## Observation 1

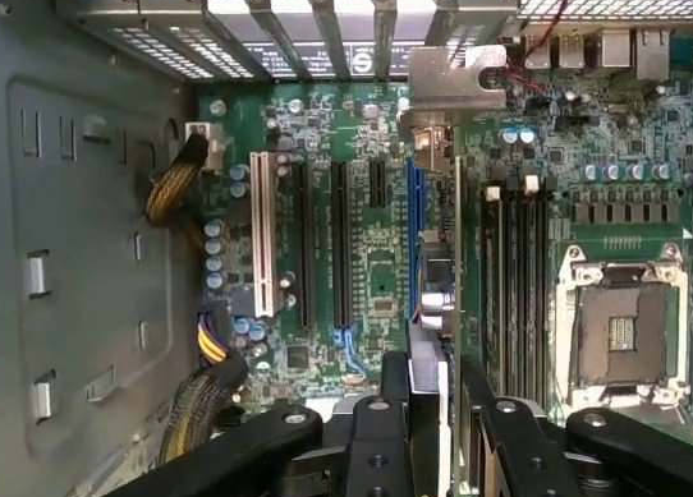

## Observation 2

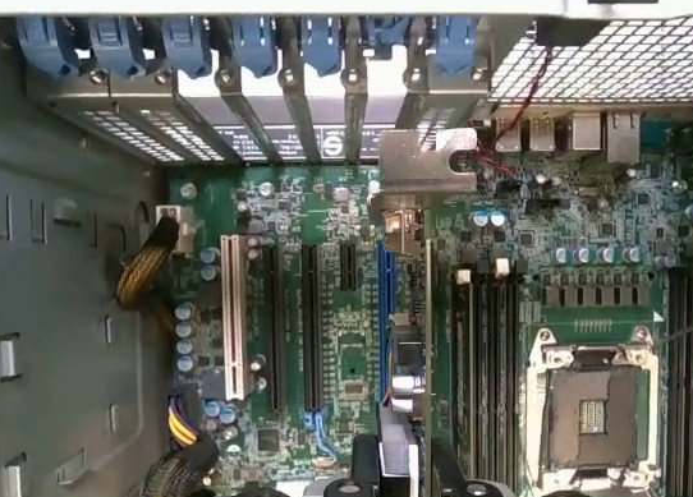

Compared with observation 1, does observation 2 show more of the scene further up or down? Up.
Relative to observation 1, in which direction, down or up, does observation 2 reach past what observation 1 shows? Up.
